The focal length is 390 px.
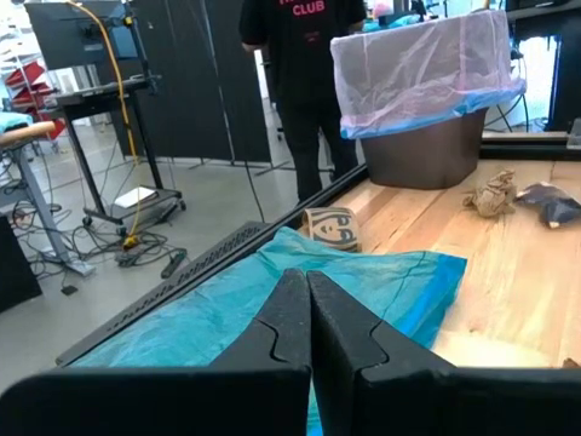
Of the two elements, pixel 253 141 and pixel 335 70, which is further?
pixel 253 141

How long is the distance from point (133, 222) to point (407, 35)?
263.7 centimetres

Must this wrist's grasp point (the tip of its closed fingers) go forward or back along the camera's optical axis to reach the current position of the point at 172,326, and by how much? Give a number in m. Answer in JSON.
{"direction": "forward", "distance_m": 0.227}

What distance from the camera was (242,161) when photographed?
3733 millimetres

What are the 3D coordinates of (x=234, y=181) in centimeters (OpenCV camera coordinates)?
(-50.6, -32.8, 349.7)

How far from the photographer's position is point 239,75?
10.570 ft

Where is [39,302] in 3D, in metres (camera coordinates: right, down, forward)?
(-1.403, 0.470, 2.117)

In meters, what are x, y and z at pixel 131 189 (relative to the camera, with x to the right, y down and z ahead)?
(-1.362, -0.242, 3.298)

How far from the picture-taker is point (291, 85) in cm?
165.5

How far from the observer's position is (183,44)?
3319 millimetres

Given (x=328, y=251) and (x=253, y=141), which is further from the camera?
(x=253, y=141)

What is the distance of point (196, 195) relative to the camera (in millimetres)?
3282

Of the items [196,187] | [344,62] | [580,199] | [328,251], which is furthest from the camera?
[196,187]

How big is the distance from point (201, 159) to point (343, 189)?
3456 mm

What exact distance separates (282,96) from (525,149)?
117.7 centimetres

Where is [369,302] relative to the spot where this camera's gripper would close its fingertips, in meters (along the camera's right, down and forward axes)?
(0.060, 0.050, 0.220)

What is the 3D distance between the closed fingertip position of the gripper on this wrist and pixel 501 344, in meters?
0.264

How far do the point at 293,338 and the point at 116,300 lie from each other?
2159mm

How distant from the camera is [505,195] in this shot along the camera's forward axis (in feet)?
1.678

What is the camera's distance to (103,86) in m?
2.535

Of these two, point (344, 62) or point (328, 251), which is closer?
point (328, 251)

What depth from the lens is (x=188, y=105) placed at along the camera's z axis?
3662mm

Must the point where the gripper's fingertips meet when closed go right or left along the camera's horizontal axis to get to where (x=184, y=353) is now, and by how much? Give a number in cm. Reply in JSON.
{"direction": "left", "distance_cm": 9.3}

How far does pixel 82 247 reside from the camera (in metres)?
2.649

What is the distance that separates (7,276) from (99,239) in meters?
0.744

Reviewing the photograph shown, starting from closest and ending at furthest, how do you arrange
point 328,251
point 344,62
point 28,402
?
point 28,402, point 328,251, point 344,62

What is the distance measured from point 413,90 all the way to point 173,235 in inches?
90.80
